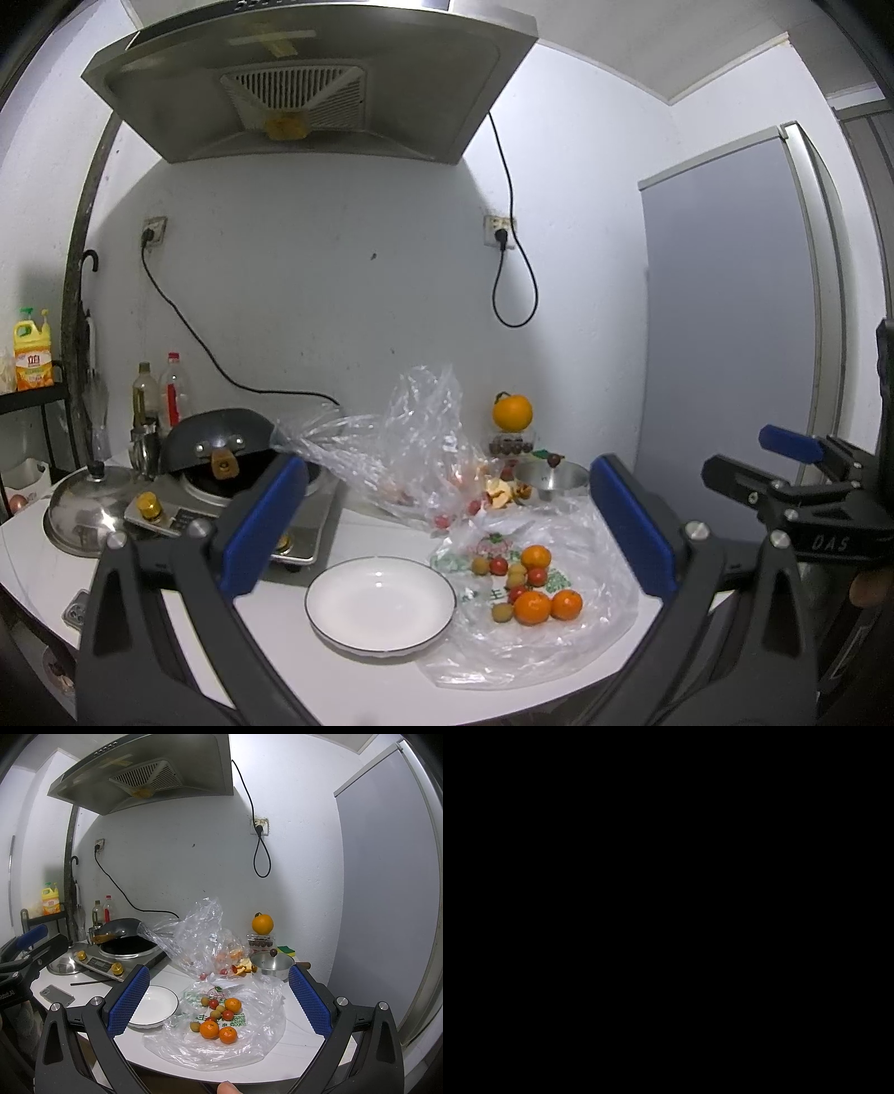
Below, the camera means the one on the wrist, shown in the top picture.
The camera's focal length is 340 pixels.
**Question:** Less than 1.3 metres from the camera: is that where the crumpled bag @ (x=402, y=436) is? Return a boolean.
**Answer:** true

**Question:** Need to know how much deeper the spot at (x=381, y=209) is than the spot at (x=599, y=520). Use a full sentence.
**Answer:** Along the optical axis, the spot at (x=381, y=209) lies beyond the spot at (x=599, y=520) by 0.367 metres.

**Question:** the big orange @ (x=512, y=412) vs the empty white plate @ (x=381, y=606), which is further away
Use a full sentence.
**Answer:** Between the big orange @ (x=512, y=412) and the empty white plate @ (x=381, y=606), the one lying at greater depth is the big orange.

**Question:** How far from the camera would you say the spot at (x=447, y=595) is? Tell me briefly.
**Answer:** The spot at (x=447, y=595) is at a depth of 0.341 metres.

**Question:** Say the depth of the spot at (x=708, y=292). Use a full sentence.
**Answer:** Relative to the camera, the spot at (x=708, y=292) sits at a depth of 0.583 metres.

